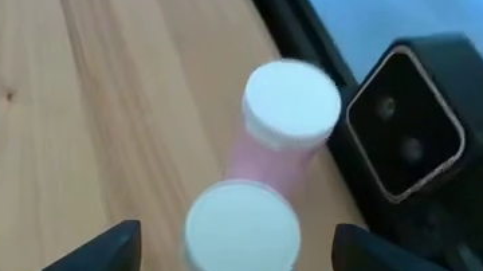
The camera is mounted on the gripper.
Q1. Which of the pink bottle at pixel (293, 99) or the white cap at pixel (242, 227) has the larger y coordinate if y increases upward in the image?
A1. the pink bottle

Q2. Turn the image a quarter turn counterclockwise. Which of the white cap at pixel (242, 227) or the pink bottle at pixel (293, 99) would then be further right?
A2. the white cap

